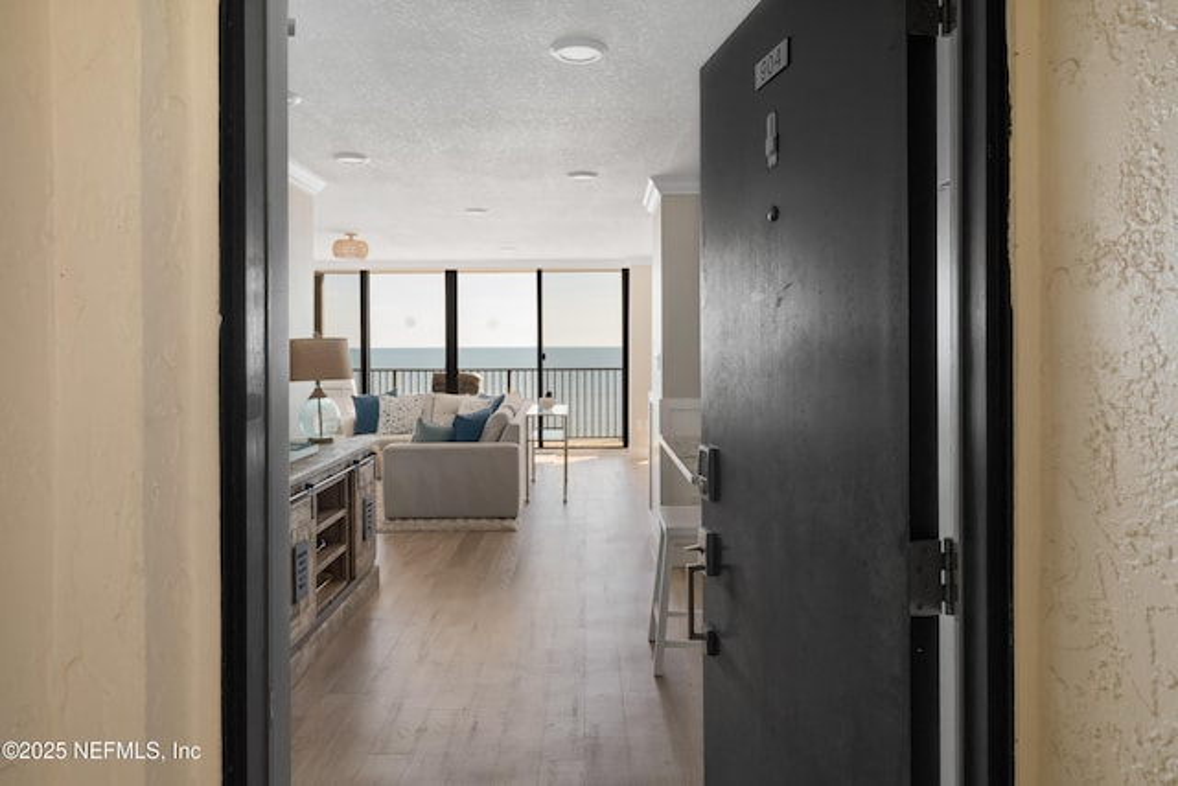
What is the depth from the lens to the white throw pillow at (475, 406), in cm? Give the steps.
Opposite edges: (458, 408), (497, 406)
Real span across the view: about 42.6 cm
Span in the image = sqrt((497 - 458)^2 + (408 - 406)^2) = 39 px
Focal length: about 840 px
Distance from the camera = focal length * real span / span in the image = 840 * 42.6 / 39 = 917.5 cm
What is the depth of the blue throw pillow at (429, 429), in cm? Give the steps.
Opposite edges: (414, 429), (452, 439)
Real span across the view: about 31.2 cm
Span in the image = sqrt((452 - 414)^2 + (439 - 429)^2) = 39 px
Distance from the camera = focal length * real span / span in the image = 840 * 31.2 / 39 = 672.0 cm
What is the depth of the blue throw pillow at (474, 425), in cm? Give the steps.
Opposite edges: (452, 440), (491, 409)
Real span across the view: about 38.6 cm
Span in the image = sqrt((491 - 452)^2 + (440 - 409)^2) = 50 px
Distance from the camera = focal length * real span / span in the image = 840 * 38.6 / 50 = 648.5 cm
